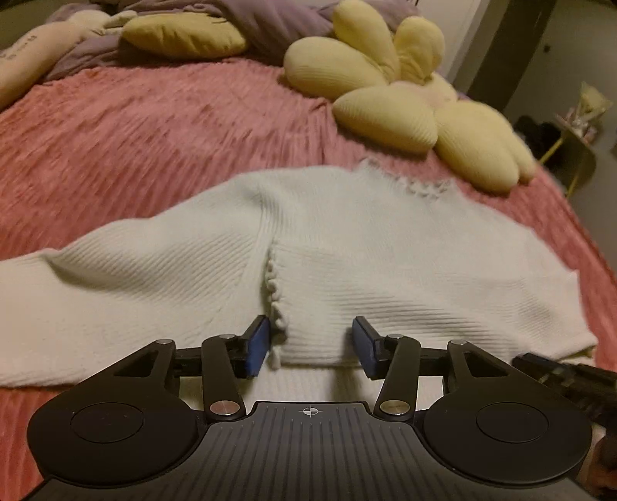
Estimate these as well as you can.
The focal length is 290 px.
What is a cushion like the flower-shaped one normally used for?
It is normally used for resting or leaning on comfortably, and as decoration.

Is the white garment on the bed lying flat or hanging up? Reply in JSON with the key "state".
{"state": "lying flat"}

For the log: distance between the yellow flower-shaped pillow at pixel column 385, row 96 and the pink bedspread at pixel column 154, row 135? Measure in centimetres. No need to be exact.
29

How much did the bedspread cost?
The photo can't show what the bedspread cost, so I can't tell.

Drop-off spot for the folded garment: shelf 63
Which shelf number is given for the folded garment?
The folded garment should go on shelf 63.

